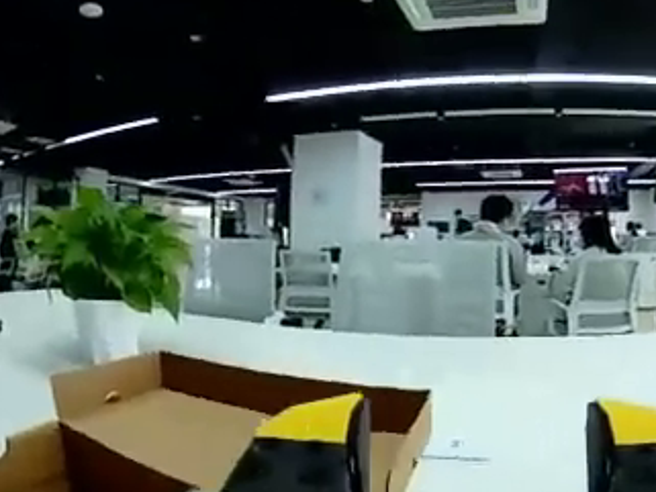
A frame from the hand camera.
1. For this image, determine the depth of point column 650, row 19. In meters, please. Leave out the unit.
2.26
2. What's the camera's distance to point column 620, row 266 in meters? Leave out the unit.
2.21
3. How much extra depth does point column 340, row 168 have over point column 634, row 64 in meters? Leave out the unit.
1.70
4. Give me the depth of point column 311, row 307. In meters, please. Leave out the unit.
3.49
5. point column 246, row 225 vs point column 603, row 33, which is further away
point column 246, row 225
